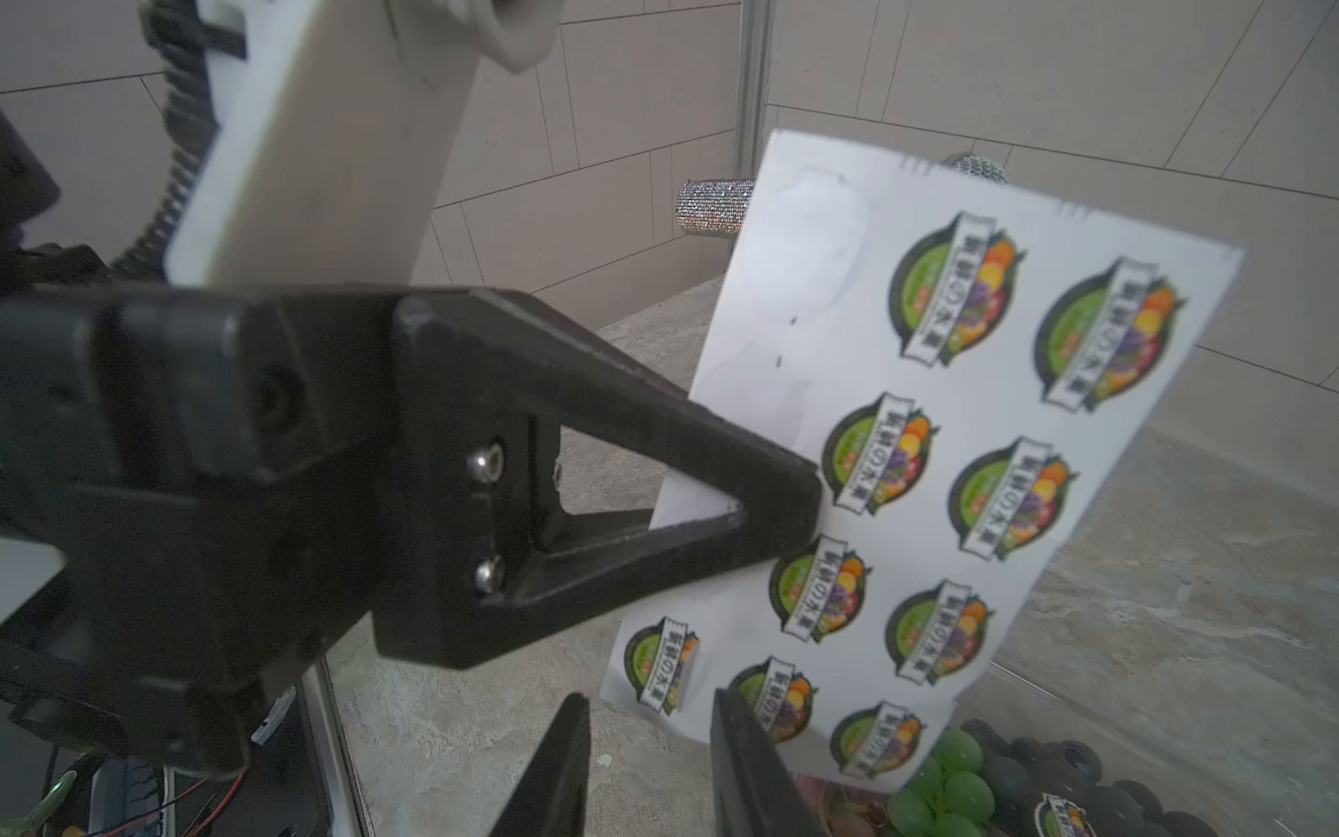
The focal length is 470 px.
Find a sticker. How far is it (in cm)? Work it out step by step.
Position in the image: (1104, 335)
Edge pixels: (1067, 291), (1138, 381)
Apparent size = sqrt((1138 - 1067)^2 + (381 - 291)^2) = 115 px
True size: about 1.9 cm
Distance = focal length * true size / apparent size = 470 * 1.9 / 115 = 7.8 cm
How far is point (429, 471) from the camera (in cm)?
8.0
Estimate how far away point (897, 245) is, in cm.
8.1
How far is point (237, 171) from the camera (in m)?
0.070
